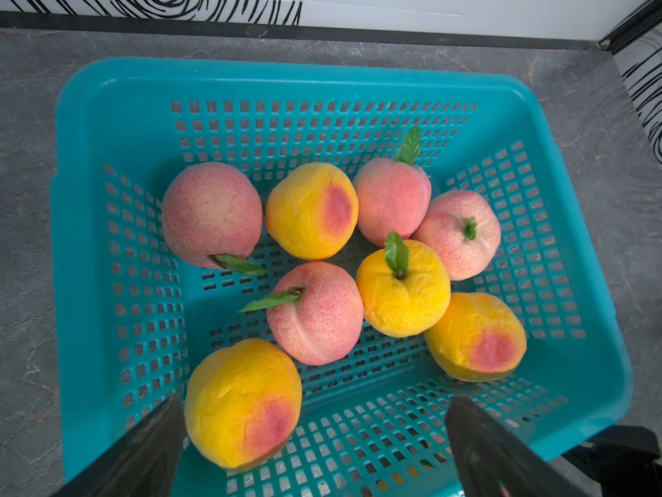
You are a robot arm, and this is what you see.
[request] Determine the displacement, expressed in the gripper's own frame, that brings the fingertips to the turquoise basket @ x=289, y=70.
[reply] Left 0.016 m / up 0.105 m / forward 0.149 m
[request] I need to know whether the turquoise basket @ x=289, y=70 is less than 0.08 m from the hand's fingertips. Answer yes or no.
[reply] No
